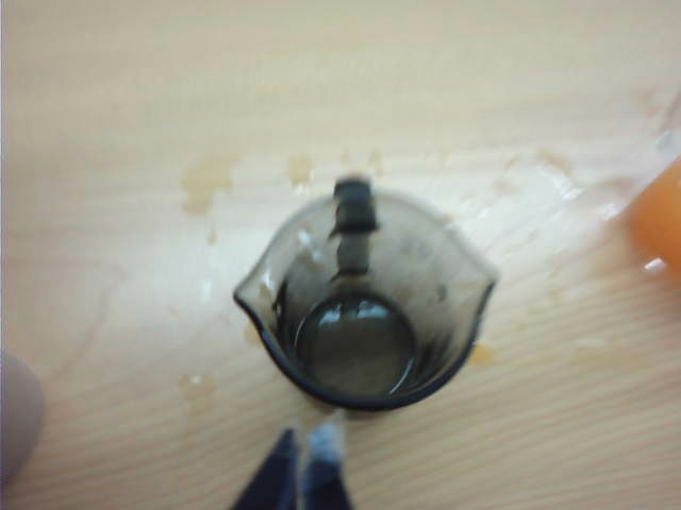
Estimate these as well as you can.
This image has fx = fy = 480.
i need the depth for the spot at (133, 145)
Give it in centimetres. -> ~21.0 cm.
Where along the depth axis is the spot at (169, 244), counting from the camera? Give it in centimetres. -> ~19.3 cm.
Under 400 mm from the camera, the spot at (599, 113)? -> Yes.
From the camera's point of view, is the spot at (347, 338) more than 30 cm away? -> No.
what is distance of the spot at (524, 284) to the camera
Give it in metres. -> ~0.193 m.
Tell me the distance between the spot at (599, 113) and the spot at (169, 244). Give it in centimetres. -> ~20.2 cm.
